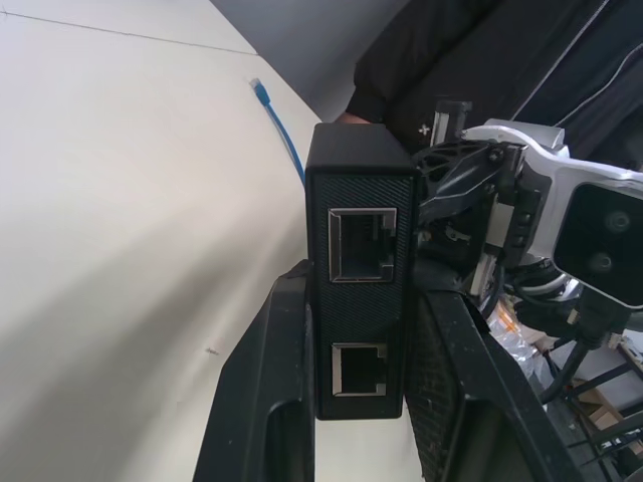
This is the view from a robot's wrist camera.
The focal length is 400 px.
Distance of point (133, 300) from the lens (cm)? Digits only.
17.6

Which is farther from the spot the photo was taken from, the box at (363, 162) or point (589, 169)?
point (589, 169)

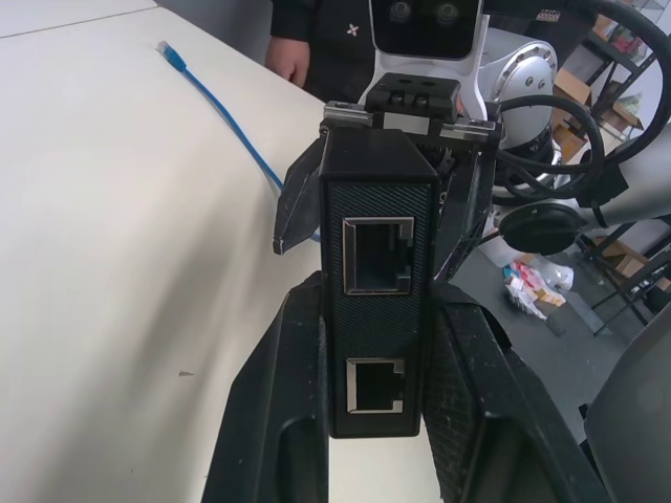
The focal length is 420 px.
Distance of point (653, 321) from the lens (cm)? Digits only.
27.3

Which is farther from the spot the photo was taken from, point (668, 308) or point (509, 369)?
point (668, 308)

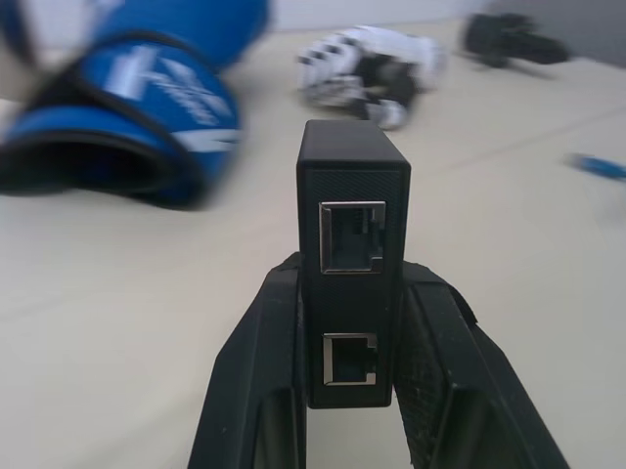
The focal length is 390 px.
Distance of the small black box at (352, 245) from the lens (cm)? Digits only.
7.3

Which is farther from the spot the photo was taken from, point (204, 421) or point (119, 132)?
point (119, 132)

